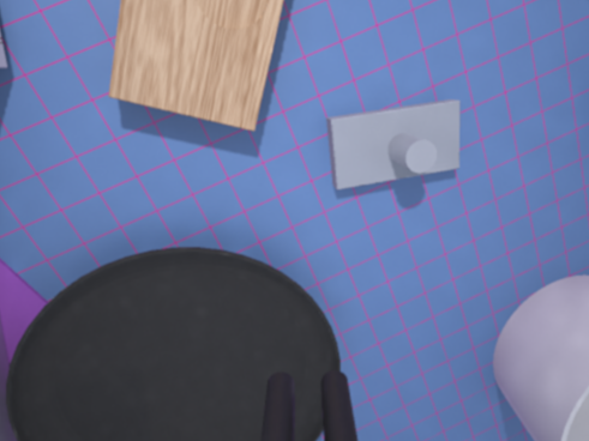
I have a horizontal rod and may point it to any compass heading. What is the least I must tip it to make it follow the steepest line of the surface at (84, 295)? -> 26°
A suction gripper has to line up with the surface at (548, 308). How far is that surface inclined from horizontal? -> 81°
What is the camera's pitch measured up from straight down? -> 22°
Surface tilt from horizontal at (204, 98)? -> 0°
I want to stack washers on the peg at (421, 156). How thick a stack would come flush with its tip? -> 0.9 inches
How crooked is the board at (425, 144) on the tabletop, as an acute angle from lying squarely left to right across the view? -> 7°
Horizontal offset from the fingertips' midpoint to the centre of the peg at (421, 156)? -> 3.5 inches
